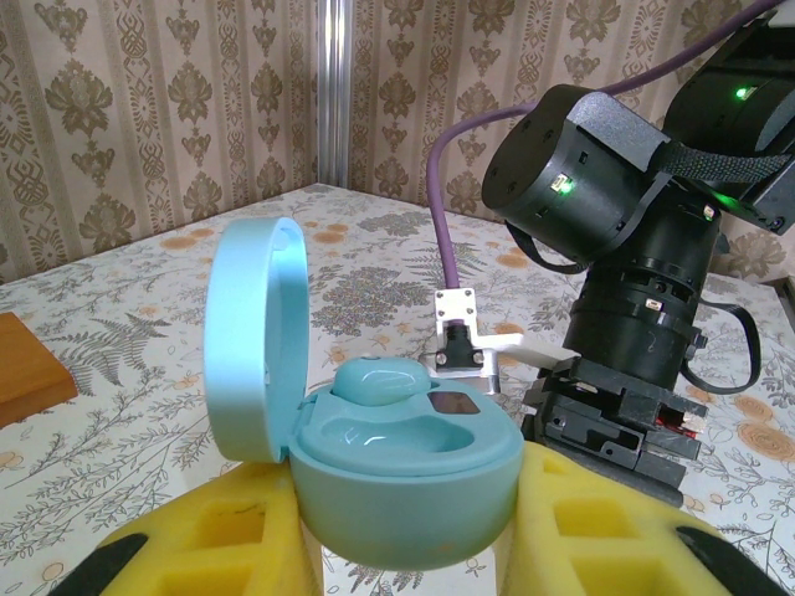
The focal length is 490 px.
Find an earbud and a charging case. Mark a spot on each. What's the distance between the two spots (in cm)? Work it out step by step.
Earbud: at (365, 381), depth ≈ 9.0 cm
Charging case: at (404, 458), depth ≈ 7.1 cm
Offset in the image plane ≈ 1.1 cm
Depth offset = 9.0 − 7.1 = 1.9 cm
Total distance = √(offset in the image plane² + depth offset²) = √(1.1² + 1.9²) = 2.2 cm
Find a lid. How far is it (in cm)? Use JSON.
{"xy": [257, 294], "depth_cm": 6.9}
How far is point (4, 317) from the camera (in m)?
0.38
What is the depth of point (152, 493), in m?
0.27
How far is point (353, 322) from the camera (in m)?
0.45
